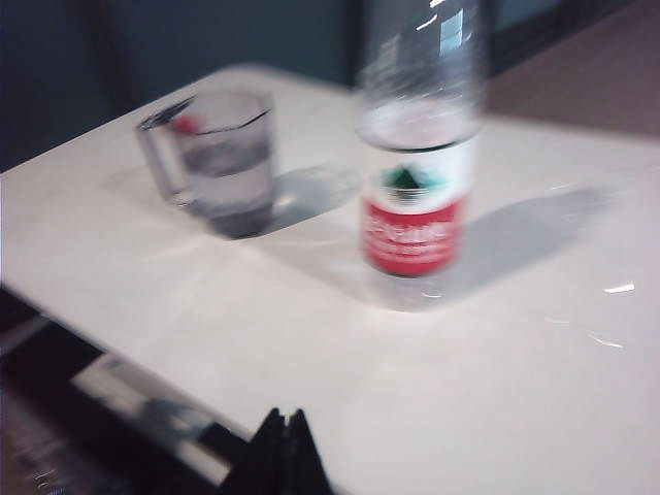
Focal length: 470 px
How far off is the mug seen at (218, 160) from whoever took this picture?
34.9 cm

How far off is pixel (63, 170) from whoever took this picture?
52.3 cm

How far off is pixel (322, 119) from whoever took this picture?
58.6 cm

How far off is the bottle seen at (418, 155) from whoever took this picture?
24.5 cm

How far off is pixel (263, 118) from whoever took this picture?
35.4 cm

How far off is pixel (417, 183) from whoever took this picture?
25.6 cm

